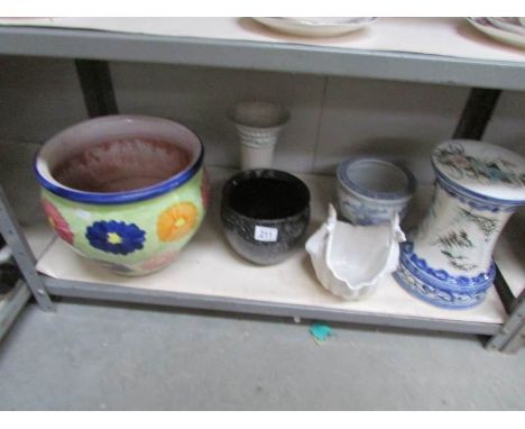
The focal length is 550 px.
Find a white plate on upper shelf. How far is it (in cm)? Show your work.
Position in the image: (315, 25)
Edges: (254, 18), (375, 20)
Span in pixels = √((375 − 254)² + (20 − 18)²) = 121 px
True span ≈ 19.3 cm
Depth = focal length × true span ÷ span in pixels = 550 × 19.3 ÷ 121 = 87.7 cm
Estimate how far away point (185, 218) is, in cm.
107.5
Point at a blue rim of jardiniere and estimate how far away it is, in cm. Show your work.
Position in the image: (127, 193)
Edges: (42, 184), (201, 164)
Span in pixels = √((201 − 42)² + (184 − 164)²) = 160 px
True span ≈ 29.5 cm
Depth = focal length × true span ÷ span in pixels = 550 × 29.5 ÷ 160 = 101.4 cm
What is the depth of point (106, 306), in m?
1.279
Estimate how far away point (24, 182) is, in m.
1.441
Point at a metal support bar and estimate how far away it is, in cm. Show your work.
Position in the image: (255, 307)
Edges: (46, 283), (497, 330)
Span in pixels = √((497 − 46)² + (330 − 283)²) = 453 px
True span ≈ 98.2 cm
Depth = focal length × true span ÷ span in pixels = 550 × 98.2 ÷ 453 = 119.2 cm
